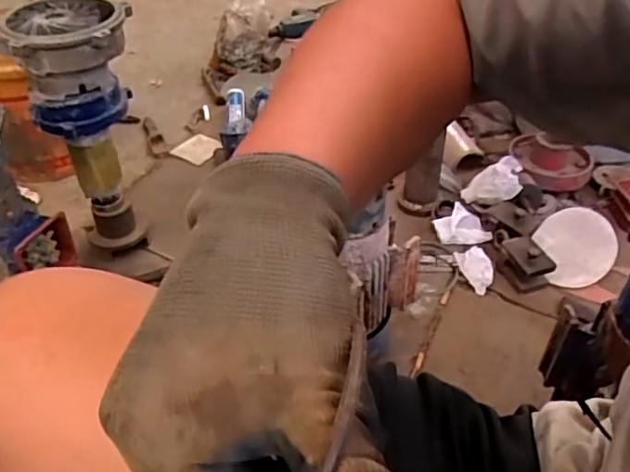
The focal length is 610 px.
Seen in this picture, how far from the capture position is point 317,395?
7.61 inches

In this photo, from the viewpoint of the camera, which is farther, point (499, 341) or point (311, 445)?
point (499, 341)

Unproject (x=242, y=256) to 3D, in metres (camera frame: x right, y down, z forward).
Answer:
(-0.025, 0.007, 0.213)

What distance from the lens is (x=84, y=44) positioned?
1.003 meters

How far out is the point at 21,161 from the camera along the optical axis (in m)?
1.559

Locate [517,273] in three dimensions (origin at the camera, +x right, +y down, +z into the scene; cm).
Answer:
(40.6, 7.4, 122.7)

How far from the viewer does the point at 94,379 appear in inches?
14.04

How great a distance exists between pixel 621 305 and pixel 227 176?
671mm

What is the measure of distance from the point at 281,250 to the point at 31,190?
153.9 centimetres

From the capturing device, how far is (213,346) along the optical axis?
19.5cm

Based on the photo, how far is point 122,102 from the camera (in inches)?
45.29

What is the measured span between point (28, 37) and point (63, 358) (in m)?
0.806

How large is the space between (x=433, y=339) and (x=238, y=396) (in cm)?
97.8

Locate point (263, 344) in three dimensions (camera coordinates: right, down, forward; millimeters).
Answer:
(-16, 35, 196)

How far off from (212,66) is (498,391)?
1.613 meters

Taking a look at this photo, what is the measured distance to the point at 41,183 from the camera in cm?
158.9

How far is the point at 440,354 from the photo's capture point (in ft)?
3.649

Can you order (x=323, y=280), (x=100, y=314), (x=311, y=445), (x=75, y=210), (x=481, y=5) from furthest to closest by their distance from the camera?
(x=75, y=210) > (x=100, y=314) > (x=481, y=5) > (x=323, y=280) > (x=311, y=445)

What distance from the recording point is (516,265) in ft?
4.017

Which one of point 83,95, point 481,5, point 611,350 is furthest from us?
point 83,95

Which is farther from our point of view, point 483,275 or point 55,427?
point 483,275

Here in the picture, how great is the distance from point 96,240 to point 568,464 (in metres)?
1.142

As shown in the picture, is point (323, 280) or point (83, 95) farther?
point (83, 95)
